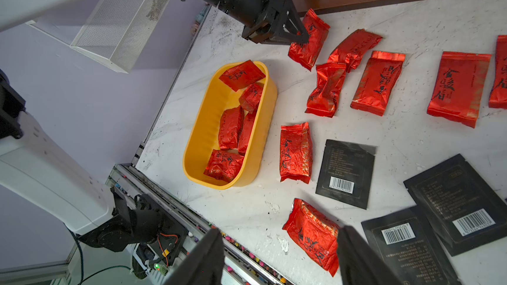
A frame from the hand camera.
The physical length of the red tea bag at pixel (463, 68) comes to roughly 0.102 m.
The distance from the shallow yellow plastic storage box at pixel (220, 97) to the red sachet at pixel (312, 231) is 0.338 m.
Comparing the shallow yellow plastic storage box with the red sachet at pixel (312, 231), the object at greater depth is the shallow yellow plastic storage box.
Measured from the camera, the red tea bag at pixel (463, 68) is 0.281 m away.
